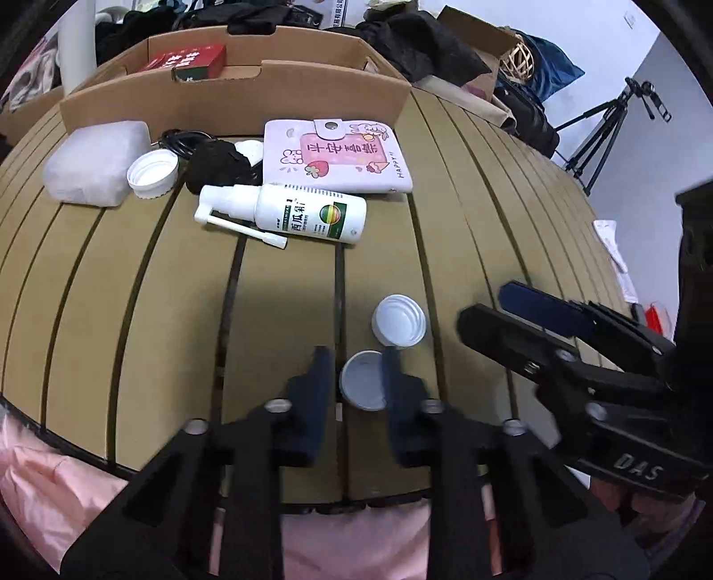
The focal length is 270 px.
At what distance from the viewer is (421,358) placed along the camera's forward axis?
0.15 m

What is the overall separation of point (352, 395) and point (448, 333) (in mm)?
75

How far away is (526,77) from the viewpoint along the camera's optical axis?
59.0 centimetres

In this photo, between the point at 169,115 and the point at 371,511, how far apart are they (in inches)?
11.54

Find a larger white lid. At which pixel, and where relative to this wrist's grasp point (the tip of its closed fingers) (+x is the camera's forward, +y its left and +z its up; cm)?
[152, 172], offset (0.6, 13.6, 11.0)

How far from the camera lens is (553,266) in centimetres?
24.3

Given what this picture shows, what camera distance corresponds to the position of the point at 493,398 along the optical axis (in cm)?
14.8

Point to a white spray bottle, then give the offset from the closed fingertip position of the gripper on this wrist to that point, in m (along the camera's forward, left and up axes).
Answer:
(308, 214), offset (0.010, 0.024, 0.071)

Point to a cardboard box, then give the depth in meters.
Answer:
[236, 98], 0.160 meters

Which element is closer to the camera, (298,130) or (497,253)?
(298,130)

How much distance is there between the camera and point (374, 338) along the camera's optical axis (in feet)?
0.48

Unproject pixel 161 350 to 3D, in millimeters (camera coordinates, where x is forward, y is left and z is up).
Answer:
(109, 94, -32)

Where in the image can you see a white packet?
[96, 163]

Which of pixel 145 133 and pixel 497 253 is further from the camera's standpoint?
pixel 497 253

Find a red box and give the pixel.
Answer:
(187, 60)

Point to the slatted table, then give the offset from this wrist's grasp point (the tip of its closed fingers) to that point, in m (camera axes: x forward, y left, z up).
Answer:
(134,290), offset (-0.014, 0.121, 0.031)

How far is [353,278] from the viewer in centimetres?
16.1

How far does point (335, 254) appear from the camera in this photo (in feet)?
0.55

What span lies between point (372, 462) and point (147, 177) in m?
0.22

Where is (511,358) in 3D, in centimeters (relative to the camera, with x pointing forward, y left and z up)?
(8.9, -6.0, -2.8)

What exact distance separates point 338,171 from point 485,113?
49.3cm

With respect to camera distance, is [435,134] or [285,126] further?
[435,134]

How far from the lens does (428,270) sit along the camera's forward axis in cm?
18.2
